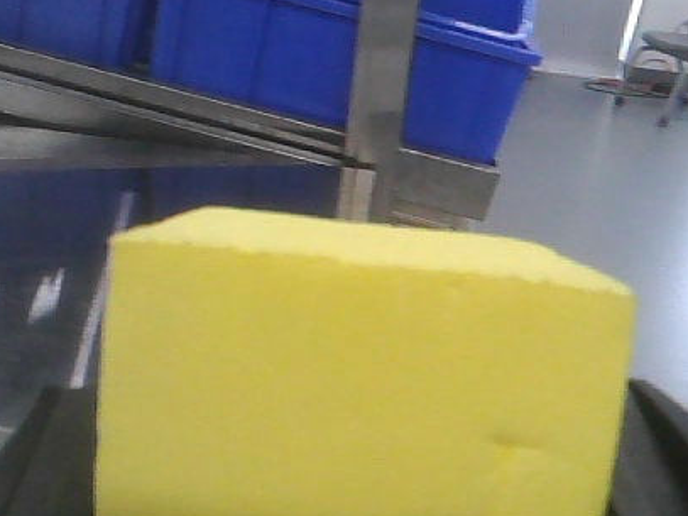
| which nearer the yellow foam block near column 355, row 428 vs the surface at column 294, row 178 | the yellow foam block near column 355, row 428 |
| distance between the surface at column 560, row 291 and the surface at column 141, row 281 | 4 cm |
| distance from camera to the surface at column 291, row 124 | 99 cm |
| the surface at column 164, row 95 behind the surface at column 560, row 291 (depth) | 91 cm |
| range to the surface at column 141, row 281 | 8 cm |
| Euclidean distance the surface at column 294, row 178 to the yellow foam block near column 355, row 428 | 87 cm |
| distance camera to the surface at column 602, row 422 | 8 cm |
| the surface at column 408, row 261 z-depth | 8 cm |
